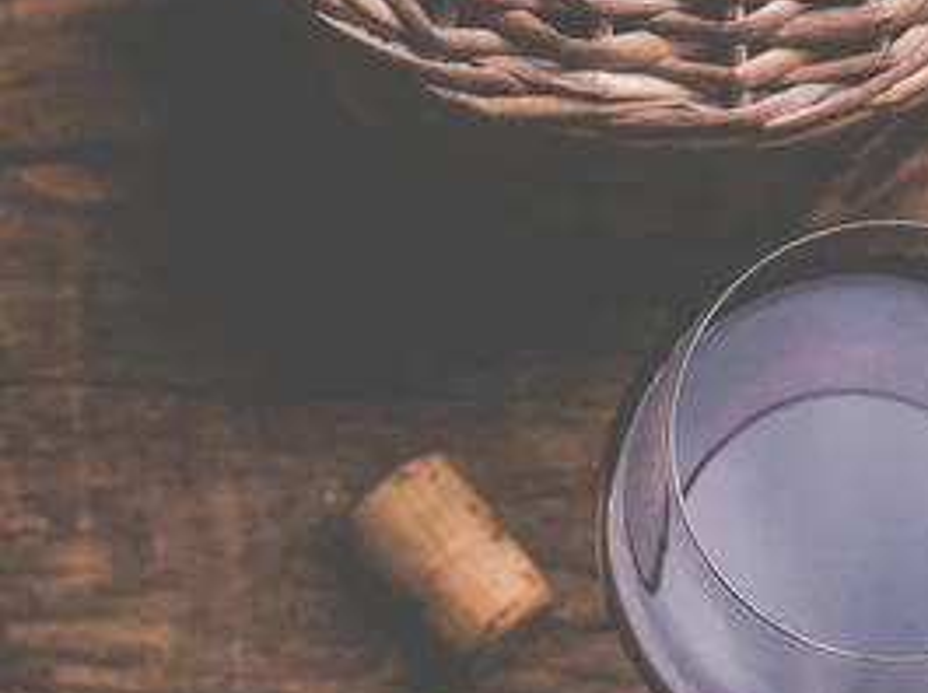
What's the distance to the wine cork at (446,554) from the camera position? 65.1 cm
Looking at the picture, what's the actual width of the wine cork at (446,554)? 2.2 cm
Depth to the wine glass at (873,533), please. 62.8 cm
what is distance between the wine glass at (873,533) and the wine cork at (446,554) 8.1 cm
